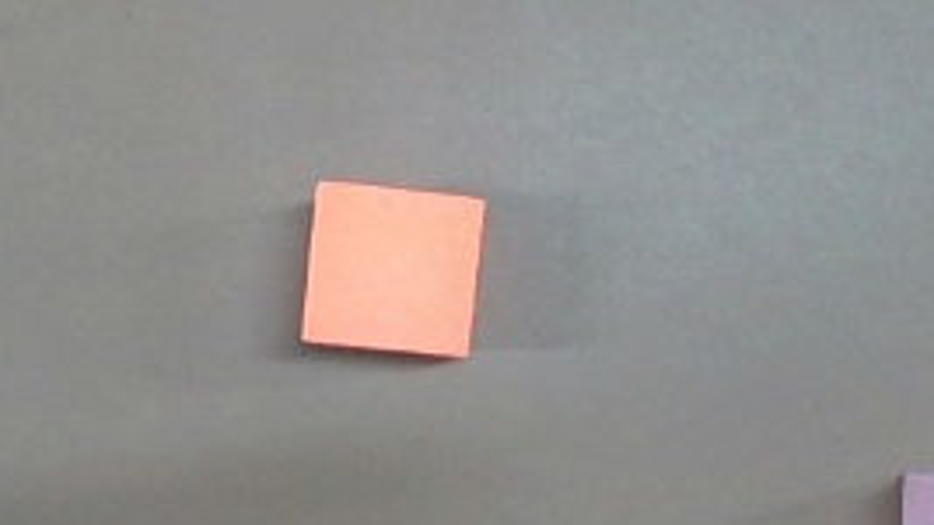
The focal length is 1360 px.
Prompt: the orange block, width
A rough figure will do. Reply in plain English.
Response: The breadth of the orange block is about 61 millimeters.

